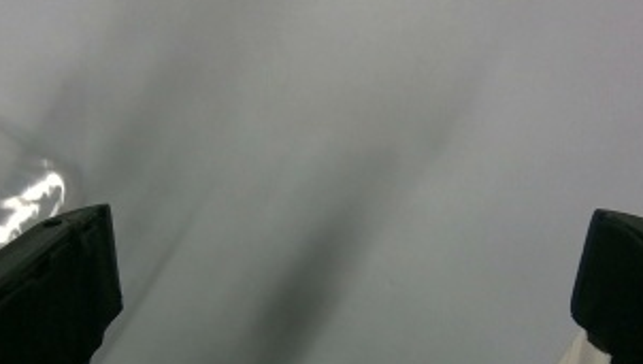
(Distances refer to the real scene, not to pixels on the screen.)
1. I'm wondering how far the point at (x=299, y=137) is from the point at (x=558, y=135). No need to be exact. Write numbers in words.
Ten centimetres.
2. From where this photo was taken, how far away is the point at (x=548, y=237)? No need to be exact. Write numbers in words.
Eighteen centimetres.
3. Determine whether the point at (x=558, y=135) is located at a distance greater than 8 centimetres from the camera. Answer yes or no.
Yes.
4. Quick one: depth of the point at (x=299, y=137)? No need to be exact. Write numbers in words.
Seventeen centimetres.
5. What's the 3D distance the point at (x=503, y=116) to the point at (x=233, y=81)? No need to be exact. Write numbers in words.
Ten centimetres.
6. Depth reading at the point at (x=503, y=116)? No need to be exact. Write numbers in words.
Eighteen centimetres.
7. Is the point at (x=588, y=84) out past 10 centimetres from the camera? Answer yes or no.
Yes.
